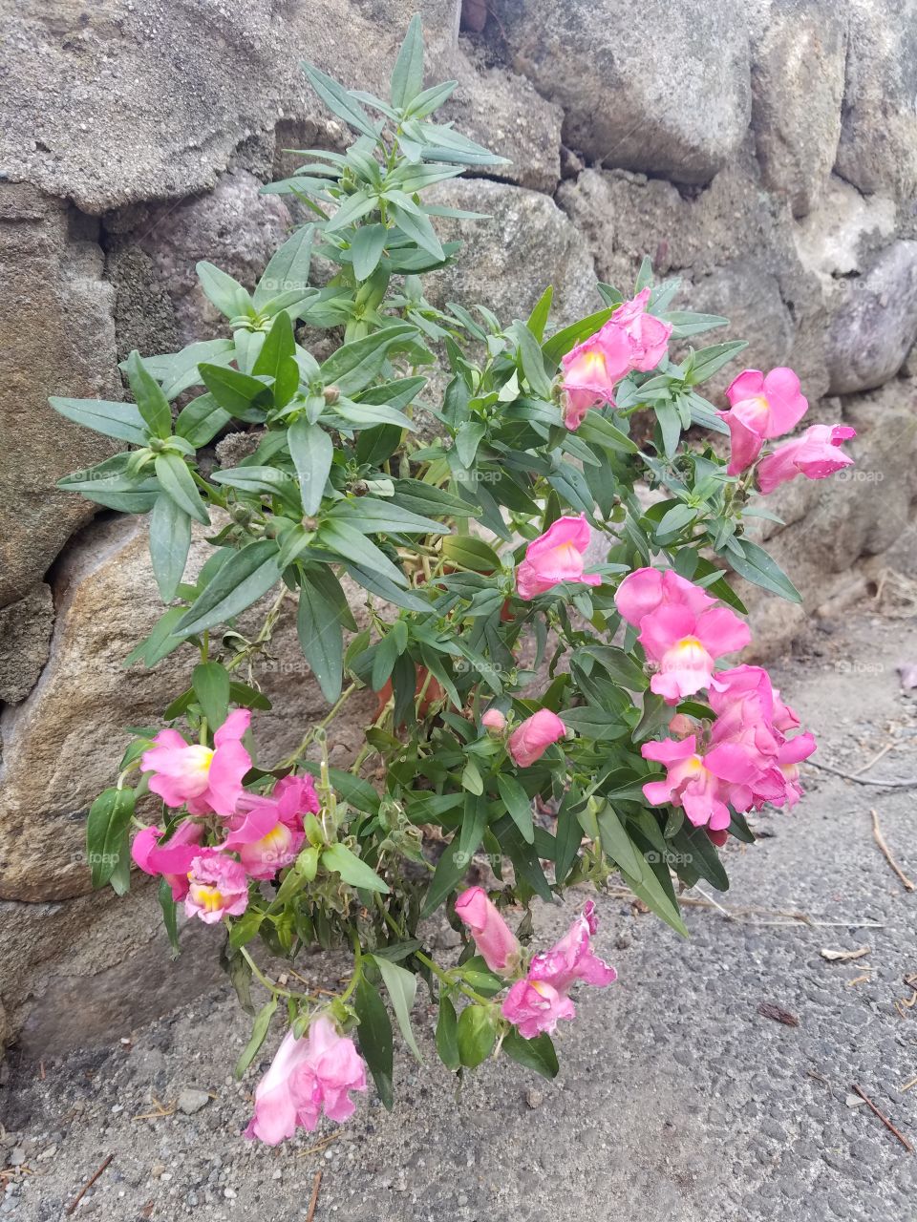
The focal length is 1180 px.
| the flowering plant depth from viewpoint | 23.0 inches |
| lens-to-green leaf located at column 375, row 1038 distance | 21.4 inches |
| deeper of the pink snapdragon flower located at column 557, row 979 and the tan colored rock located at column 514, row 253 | The tan colored rock |
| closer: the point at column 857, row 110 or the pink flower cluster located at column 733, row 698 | The pink flower cluster located at column 733, row 698 |
